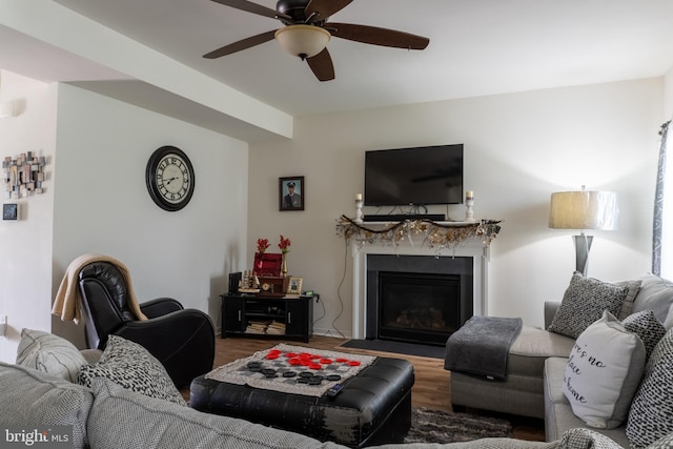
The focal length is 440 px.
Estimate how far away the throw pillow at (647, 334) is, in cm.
174.7
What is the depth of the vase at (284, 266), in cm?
492.6
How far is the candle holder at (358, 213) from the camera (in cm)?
473.8
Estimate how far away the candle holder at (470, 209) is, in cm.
432.4
